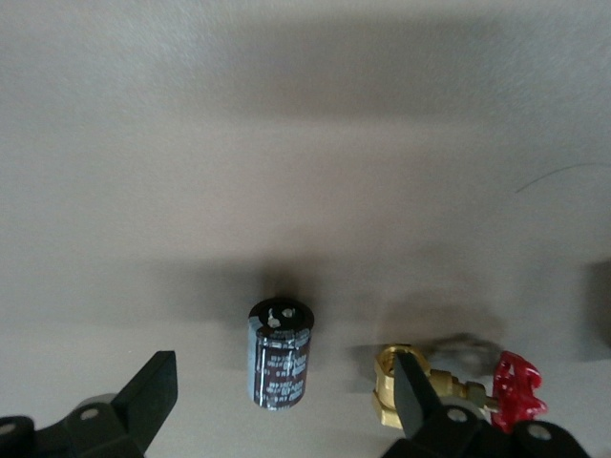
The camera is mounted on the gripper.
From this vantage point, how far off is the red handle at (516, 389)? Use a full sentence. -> The distance from the camera to the red handle at (516, 389) is 160 millimetres.
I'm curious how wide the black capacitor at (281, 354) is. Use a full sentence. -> In reality, the black capacitor at (281, 354) is 28 millimetres wide.
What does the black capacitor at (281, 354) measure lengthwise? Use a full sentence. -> At its longest, the black capacitor at (281, 354) measures roughly 53 millimetres.
